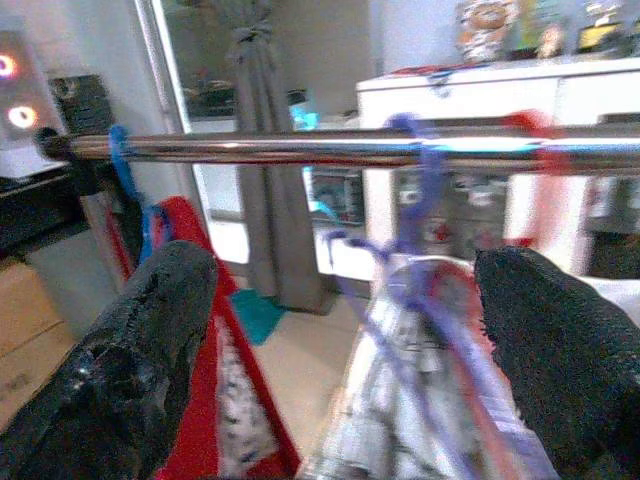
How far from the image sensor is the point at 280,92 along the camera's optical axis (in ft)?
4.265

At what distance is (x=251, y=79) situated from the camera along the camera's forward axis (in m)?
1.290

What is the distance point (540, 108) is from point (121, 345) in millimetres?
826

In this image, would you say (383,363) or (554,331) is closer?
(554,331)

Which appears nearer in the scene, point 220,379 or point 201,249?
point 201,249

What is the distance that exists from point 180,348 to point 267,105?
130.7 centimetres

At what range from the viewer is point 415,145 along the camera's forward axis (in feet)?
0.664

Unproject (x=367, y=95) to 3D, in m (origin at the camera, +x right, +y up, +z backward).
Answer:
(0.106, 0.298, -0.857)

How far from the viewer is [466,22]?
1049 mm

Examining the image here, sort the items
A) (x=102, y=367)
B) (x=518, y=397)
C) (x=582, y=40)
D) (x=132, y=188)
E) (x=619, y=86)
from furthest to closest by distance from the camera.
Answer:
(x=582, y=40) > (x=619, y=86) > (x=132, y=188) > (x=518, y=397) > (x=102, y=367)

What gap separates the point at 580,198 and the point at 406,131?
2.294 ft

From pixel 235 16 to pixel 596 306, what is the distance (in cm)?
146.3

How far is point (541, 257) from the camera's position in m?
0.087

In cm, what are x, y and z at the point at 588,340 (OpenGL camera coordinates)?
(4.4, -1.7, -6.6)

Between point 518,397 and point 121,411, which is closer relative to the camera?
point 121,411

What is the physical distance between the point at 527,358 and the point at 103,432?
0.077m

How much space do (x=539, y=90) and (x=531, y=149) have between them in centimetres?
65.4

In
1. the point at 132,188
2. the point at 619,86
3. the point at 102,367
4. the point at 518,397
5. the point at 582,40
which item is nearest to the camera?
the point at 102,367

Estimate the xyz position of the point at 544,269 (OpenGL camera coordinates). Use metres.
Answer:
(0.046, -0.007, -0.081)

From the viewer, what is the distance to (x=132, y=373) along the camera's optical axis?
0.207 ft

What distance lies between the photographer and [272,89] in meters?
1.290

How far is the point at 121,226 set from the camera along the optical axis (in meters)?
0.406

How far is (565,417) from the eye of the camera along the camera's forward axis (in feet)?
0.230
